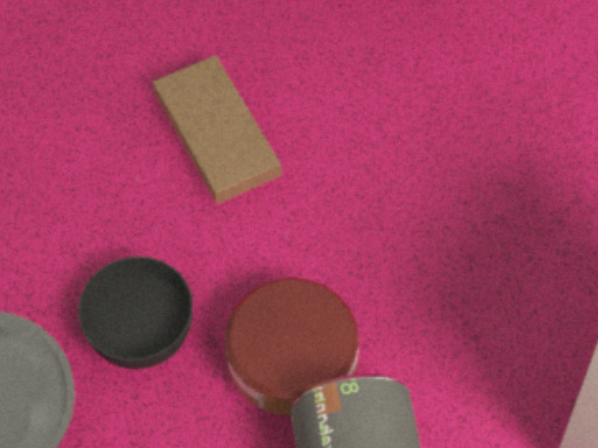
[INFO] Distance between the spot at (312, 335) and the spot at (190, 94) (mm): 216
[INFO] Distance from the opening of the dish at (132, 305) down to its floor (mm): 19
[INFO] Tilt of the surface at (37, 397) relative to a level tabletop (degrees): 29
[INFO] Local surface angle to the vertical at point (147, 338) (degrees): 90
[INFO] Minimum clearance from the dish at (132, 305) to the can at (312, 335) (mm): 25
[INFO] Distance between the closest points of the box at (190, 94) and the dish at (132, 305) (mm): 64
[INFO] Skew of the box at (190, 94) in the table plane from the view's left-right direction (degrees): 63
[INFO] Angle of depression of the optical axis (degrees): 61
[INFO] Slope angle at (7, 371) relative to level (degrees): 28
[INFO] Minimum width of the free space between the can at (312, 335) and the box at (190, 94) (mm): 84
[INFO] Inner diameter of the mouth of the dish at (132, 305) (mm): 72
